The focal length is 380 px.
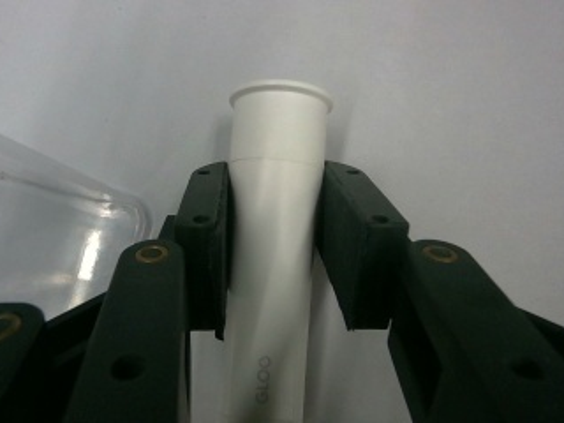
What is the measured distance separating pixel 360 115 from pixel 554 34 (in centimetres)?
6.3

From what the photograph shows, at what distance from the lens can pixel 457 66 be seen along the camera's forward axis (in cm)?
11.8

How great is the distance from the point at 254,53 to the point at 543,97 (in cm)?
8.6

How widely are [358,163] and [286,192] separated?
0.037 metres

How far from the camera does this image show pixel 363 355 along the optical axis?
10.7 centimetres

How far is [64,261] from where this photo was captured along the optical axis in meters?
0.106

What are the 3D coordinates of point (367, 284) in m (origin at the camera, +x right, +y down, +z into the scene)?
(0.016, 0.014, 0.076)

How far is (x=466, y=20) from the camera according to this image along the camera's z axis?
120 mm

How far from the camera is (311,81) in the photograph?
11.6 centimetres

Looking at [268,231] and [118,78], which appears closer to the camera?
[268,231]

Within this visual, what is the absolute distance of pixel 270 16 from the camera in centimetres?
11.8

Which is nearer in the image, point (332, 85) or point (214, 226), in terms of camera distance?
point (214, 226)

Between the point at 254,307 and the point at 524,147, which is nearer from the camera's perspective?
the point at 254,307

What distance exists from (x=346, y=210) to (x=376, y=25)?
70 mm

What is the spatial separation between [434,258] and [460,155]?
54 millimetres

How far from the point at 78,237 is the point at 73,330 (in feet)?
0.164

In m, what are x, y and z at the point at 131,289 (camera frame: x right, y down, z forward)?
(-0.025, 0.013, 0.060)

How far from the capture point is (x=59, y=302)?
0.105 metres

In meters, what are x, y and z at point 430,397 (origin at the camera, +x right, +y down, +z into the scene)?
(0.025, 0.031, 0.066)

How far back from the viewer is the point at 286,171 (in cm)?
8.4

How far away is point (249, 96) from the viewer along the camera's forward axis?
0.086 metres
